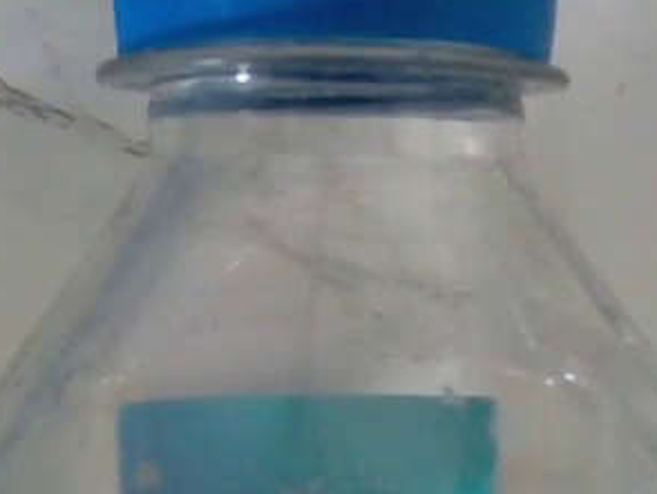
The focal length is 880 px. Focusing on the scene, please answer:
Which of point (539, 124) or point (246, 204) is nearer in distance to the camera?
point (246, 204)

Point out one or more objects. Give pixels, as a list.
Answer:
- clear blue-capped bottle (329, 217)

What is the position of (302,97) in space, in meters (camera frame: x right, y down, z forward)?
(-0.002, -0.011, 0.070)

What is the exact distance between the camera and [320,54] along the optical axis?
68 mm

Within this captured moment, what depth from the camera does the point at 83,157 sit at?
10.5 centimetres

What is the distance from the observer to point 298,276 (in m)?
0.065

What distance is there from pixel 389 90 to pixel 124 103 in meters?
0.045

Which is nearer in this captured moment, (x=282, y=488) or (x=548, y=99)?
(x=282, y=488)

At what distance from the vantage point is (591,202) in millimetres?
109

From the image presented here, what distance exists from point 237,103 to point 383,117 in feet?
0.038

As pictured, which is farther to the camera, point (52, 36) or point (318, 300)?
point (52, 36)

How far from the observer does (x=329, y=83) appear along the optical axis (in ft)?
0.227

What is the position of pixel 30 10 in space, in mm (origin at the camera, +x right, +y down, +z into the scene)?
(-34, -27, 104)

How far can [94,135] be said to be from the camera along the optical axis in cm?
10.5

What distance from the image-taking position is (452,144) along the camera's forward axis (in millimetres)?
72

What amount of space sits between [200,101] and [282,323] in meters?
0.021

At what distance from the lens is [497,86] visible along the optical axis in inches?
2.85

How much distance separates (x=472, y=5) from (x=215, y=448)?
0.123ft
